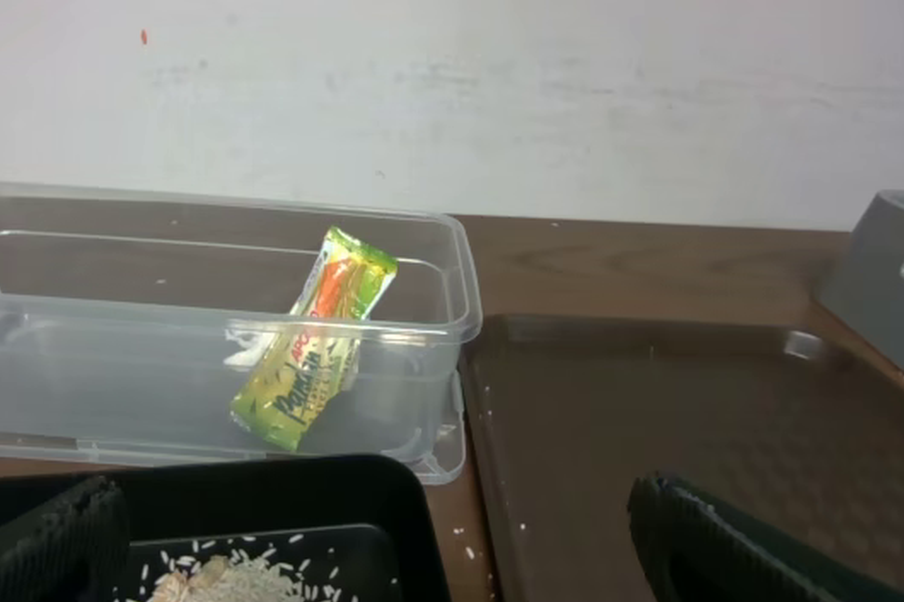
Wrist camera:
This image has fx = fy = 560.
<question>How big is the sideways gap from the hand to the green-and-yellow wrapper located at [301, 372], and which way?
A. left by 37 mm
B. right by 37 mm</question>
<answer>A</answer>
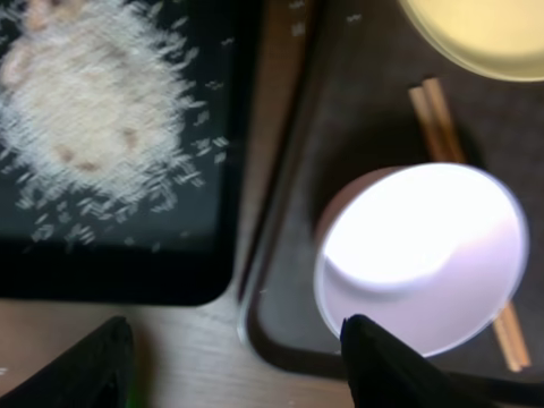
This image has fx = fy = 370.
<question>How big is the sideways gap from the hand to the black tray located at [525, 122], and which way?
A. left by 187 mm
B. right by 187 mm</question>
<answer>B</answer>
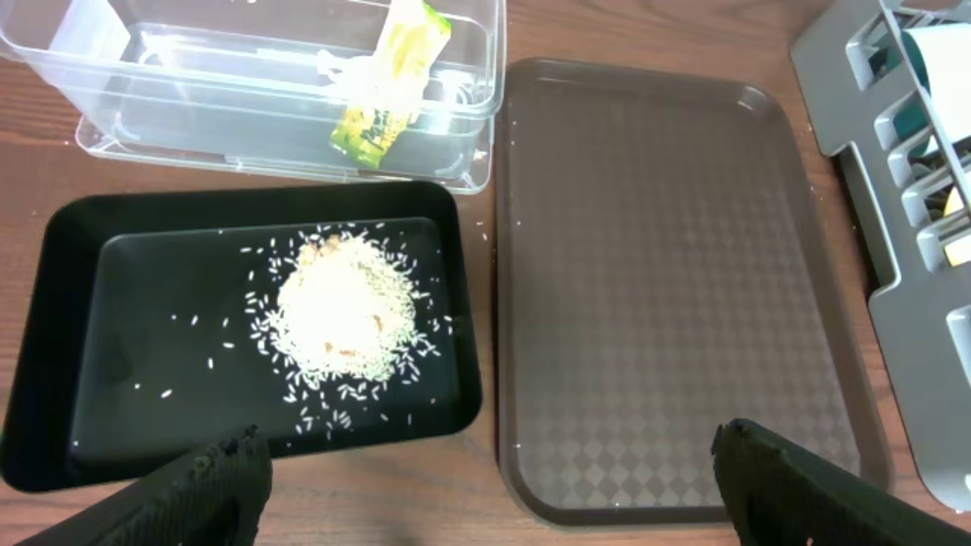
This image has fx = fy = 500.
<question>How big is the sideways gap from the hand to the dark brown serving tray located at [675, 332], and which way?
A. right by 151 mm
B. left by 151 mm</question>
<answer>A</answer>
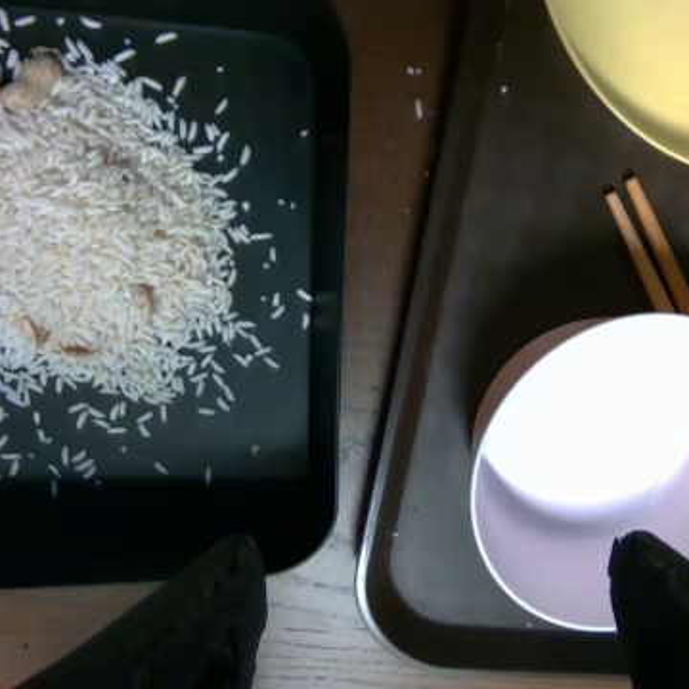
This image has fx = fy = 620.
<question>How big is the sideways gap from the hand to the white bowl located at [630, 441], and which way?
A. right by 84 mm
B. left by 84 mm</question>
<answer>A</answer>
